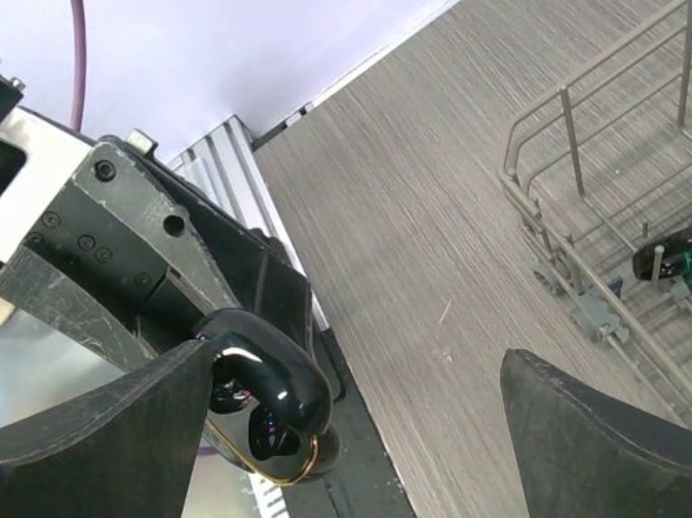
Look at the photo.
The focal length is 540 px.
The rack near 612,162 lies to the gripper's right.
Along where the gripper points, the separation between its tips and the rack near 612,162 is 30.0 centimetres.
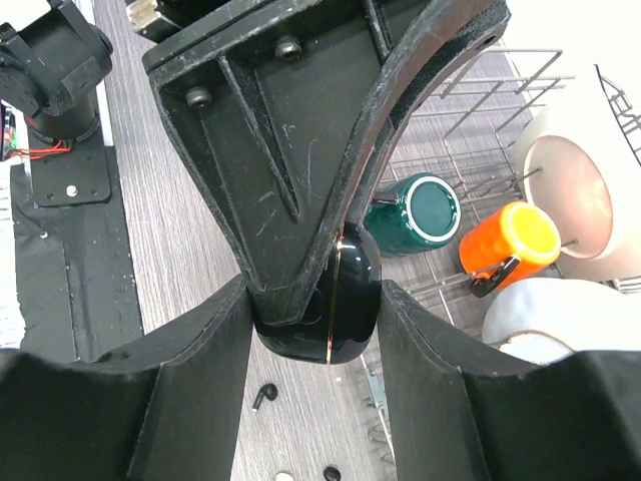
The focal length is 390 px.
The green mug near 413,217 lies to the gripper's right.
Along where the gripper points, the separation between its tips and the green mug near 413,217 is 19.1 centimetres.
